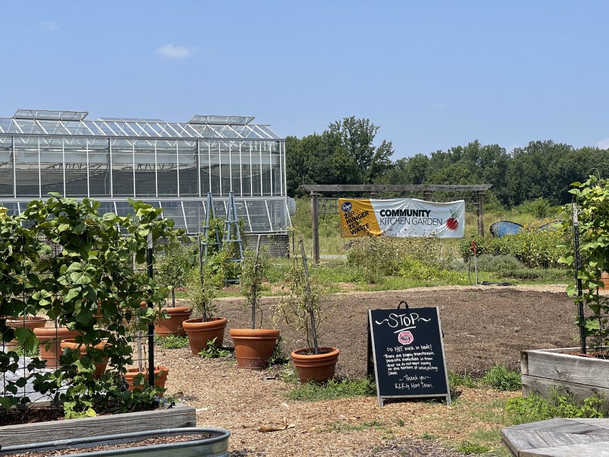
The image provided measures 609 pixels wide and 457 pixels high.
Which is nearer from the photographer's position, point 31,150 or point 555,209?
point 31,150

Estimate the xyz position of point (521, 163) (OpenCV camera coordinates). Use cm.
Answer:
(2398, -720, 7000)

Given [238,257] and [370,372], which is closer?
[370,372]

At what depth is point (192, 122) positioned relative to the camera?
26469 mm

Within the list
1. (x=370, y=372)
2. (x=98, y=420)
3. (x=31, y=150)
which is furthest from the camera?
(x=31, y=150)

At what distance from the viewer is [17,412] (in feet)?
13.5

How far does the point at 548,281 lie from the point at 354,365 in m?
10.4

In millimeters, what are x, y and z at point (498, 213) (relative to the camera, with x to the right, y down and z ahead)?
(11078, -834, 36219)

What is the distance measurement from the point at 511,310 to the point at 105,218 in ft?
27.1

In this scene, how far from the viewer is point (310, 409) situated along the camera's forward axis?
5461 mm

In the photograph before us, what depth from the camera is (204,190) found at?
24.4 m

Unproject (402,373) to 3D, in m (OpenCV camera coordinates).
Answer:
(0.89, 1.32, 5.76)

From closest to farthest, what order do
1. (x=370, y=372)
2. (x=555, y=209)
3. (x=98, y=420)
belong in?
1. (x=98, y=420)
2. (x=370, y=372)
3. (x=555, y=209)

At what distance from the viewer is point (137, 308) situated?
4160mm

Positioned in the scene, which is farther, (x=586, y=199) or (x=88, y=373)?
(x=586, y=199)

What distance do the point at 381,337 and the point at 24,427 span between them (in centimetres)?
328

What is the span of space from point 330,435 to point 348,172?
47933 mm

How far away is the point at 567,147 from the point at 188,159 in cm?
6684

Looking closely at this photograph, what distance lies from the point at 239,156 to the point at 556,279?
13339 millimetres

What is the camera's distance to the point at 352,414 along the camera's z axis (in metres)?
5.27

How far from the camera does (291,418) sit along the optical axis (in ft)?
17.1

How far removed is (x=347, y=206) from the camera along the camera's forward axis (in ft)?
59.5

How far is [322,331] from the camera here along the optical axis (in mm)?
8992
